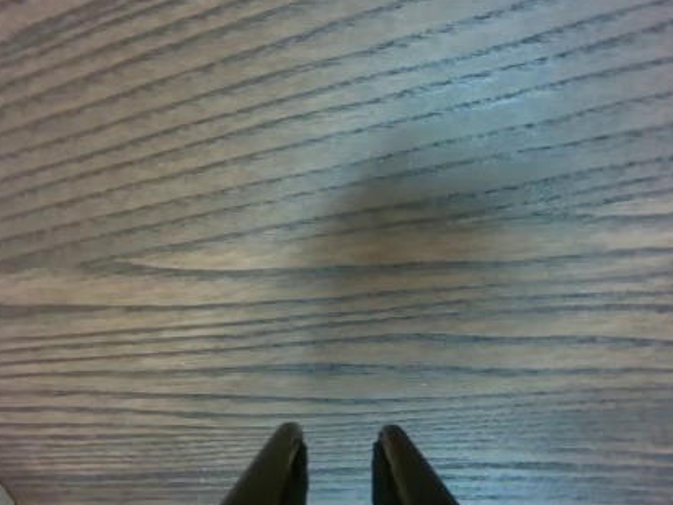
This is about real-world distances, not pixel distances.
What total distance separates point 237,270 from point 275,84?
0.058m

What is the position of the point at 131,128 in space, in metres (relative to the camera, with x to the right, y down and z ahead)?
(-0.065, -0.040, 0.169)

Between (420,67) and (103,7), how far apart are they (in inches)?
4.00

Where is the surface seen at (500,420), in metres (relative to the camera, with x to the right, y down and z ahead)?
(0.049, 0.050, 0.157)

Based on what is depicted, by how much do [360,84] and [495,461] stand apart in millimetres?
120

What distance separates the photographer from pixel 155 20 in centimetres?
16.4

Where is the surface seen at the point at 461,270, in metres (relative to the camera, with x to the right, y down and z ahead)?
(0.037, 0.005, 0.155)

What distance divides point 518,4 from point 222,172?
0.098 m

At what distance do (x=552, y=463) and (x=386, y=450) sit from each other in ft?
0.324

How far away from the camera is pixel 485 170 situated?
0.498 ft

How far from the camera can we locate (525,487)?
15.8 cm

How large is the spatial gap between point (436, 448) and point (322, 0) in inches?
5.44

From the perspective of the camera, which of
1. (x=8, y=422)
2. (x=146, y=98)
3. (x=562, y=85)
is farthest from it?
(x=8, y=422)

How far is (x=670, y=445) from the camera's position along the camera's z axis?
150 mm

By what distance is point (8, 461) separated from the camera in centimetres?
18.9

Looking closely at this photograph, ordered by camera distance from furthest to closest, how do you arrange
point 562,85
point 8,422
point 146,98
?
point 8,422, point 146,98, point 562,85

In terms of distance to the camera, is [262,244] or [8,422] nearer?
[262,244]

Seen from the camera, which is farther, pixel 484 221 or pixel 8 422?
pixel 8 422

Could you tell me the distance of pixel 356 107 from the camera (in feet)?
0.513

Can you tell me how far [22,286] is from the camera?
0.593ft

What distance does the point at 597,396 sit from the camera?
15.2 cm

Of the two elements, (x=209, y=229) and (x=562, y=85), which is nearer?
(x=562, y=85)

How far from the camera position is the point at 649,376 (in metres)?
0.149
